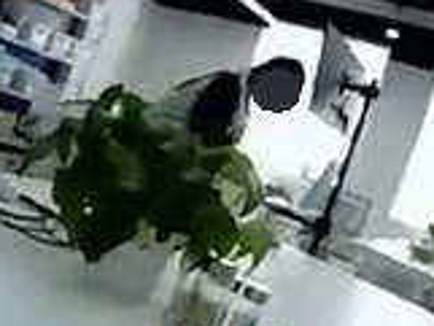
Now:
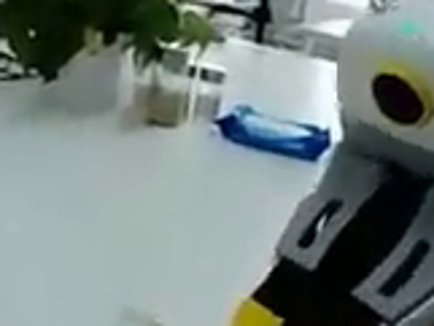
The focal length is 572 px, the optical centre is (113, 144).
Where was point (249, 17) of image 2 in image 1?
[308, 225]
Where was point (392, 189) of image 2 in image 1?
moved
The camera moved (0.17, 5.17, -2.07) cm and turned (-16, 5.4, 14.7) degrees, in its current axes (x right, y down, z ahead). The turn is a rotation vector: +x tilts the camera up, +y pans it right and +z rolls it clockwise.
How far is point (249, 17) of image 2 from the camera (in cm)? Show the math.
Same point in image 1: (308, 225)
Lens distortion: too large to triangulate
Depth ≈ 226.3 cm
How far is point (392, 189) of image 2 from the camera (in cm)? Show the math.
Same point in image 1: it moved, so can't triangulate
Depth ≈ 21.6 cm
